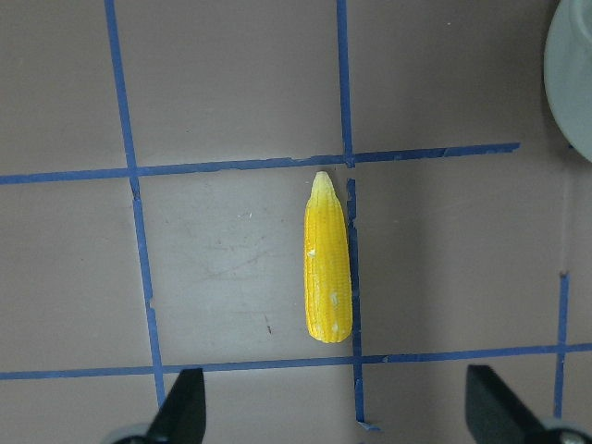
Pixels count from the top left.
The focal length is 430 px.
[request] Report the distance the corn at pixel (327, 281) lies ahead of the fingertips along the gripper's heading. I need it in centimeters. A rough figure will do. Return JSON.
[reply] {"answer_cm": 28}
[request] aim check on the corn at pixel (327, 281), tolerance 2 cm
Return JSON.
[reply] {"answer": false}
